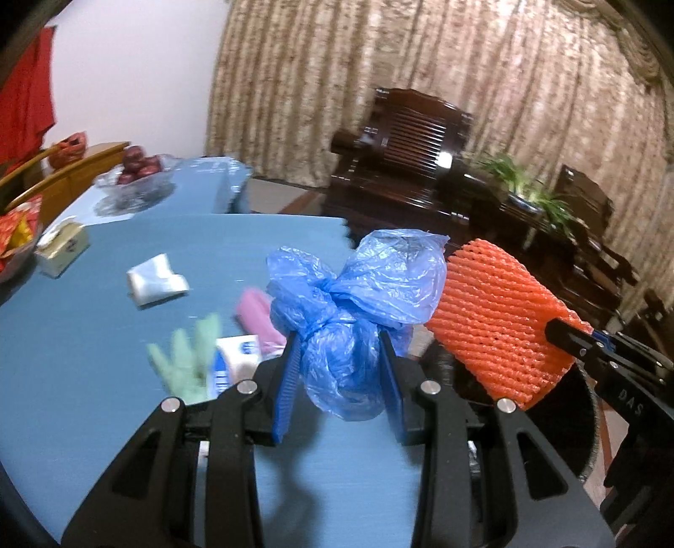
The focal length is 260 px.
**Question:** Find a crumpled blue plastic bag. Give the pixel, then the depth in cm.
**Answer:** [358, 304], 12 cm

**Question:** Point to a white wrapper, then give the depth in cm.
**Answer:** [155, 284], 28 cm

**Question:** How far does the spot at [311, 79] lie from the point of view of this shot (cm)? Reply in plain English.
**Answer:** Maybe 165 cm.

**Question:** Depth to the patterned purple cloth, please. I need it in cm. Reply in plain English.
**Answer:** This photo doesn't show any patterned purple cloth.

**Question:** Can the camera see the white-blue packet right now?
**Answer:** yes

